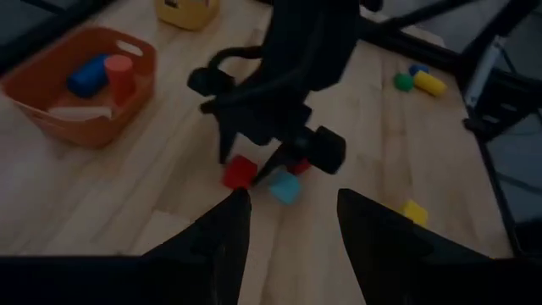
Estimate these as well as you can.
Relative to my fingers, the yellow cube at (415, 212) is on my right.
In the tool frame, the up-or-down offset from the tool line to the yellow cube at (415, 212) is 12.8 cm down.
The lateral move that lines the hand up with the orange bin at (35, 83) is 27.9 cm left.
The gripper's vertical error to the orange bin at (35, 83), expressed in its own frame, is 2.8 cm up.
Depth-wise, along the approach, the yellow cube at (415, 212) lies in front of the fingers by 20.2 cm.
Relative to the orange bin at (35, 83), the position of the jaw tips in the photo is lower.
